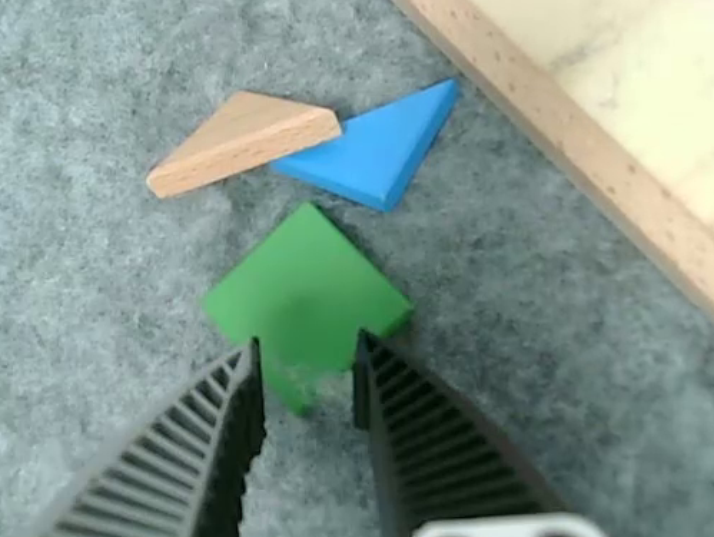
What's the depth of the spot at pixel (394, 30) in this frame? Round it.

approximately 6in

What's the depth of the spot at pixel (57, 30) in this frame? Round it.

approximately 6in

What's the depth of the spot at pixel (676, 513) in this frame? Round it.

approximately 5in

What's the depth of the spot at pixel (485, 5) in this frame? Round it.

approximately 6in

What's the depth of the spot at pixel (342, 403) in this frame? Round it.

approximately 5in

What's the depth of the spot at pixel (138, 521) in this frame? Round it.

approximately 3in

